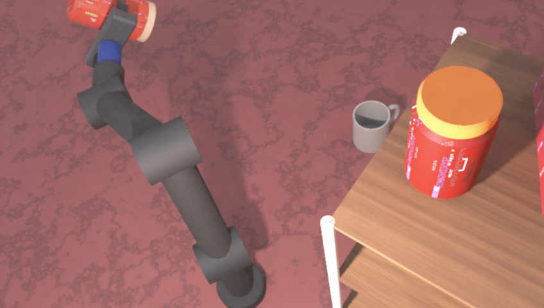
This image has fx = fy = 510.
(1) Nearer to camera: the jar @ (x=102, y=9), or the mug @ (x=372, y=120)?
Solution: the jar
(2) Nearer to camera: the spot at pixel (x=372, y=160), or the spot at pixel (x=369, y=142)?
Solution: the spot at pixel (x=372, y=160)
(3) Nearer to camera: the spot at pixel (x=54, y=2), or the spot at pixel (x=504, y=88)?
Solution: the spot at pixel (x=504, y=88)
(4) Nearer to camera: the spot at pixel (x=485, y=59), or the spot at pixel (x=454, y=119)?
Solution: the spot at pixel (x=454, y=119)
